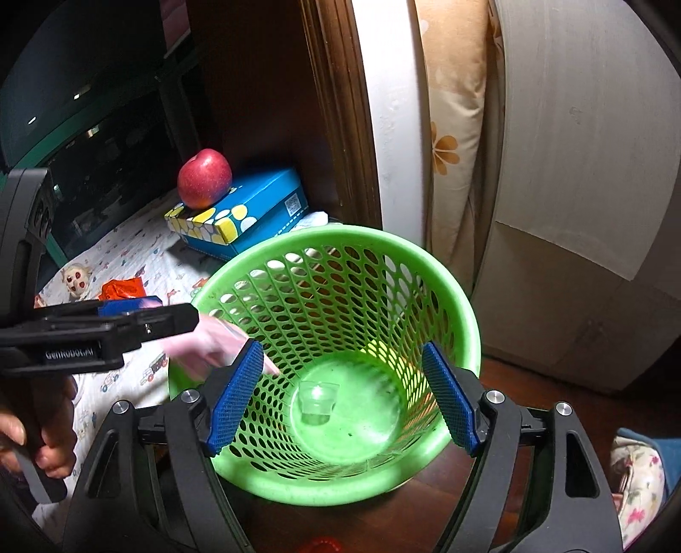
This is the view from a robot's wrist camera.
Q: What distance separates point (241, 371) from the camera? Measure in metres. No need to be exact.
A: about 0.09 metres
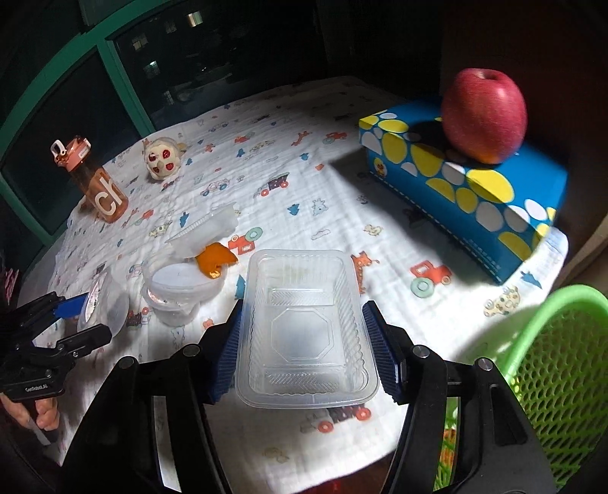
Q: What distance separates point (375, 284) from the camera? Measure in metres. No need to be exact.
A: about 0.21 metres
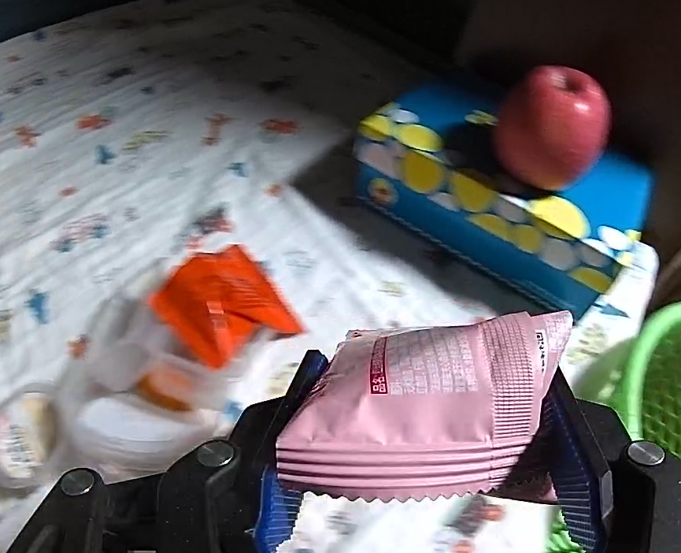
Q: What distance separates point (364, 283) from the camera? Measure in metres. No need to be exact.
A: about 0.37 metres
